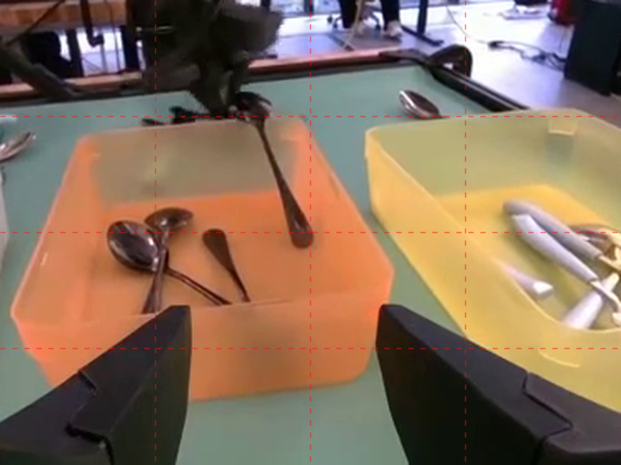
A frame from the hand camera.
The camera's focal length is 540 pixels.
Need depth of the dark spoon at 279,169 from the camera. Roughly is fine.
around 45 cm
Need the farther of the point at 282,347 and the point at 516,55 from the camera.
the point at 516,55
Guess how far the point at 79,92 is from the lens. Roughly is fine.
around 81 cm
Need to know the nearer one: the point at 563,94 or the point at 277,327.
the point at 277,327
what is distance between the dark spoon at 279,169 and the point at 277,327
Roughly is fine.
around 21 cm
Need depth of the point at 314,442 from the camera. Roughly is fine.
around 28 cm
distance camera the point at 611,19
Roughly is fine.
around 372 cm
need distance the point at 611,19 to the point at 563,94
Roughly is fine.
around 53 cm
